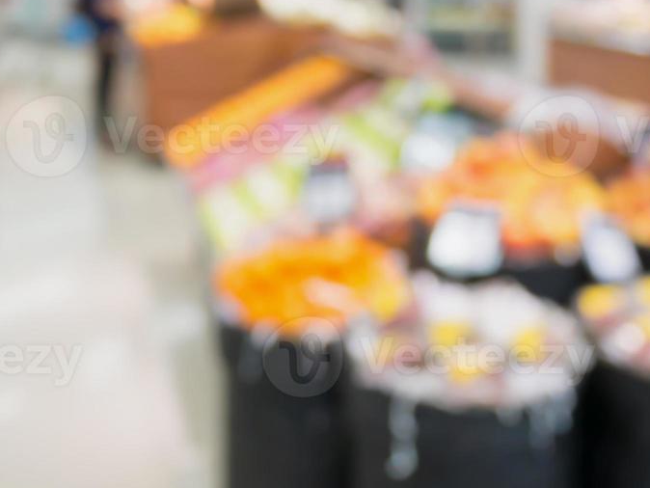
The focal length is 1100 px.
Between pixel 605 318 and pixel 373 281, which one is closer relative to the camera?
pixel 605 318

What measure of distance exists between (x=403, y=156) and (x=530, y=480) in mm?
2510

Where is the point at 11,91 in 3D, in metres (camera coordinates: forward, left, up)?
(11.85, 3.42, 1.66)

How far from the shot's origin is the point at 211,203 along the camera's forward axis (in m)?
5.02

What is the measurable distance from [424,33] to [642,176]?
11.0 meters

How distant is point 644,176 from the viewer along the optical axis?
3681 mm

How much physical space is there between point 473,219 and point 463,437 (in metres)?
1.00

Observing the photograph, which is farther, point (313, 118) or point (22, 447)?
point (313, 118)

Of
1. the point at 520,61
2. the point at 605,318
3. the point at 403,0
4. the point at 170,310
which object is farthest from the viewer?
the point at 403,0

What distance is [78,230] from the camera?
6.42 metres

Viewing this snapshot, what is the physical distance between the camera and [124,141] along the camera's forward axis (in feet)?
29.4

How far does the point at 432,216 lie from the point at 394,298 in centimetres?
58

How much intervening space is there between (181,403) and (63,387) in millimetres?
497

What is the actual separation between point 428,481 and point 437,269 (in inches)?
37.3

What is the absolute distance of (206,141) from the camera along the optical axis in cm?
618

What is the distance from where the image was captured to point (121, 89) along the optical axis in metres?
11.0

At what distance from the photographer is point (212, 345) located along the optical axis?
14.9 ft

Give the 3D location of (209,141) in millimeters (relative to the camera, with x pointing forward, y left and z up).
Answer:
(6176, 650, 579)

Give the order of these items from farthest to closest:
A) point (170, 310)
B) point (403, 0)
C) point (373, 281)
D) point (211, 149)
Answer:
point (403, 0), point (211, 149), point (170, 310), point (373, 281)

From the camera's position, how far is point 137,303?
16.9 ft

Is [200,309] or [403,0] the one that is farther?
[403,0]

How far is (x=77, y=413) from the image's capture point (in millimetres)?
3979

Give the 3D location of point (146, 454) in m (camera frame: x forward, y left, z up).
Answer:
(3.66, 0.59, -0.69)
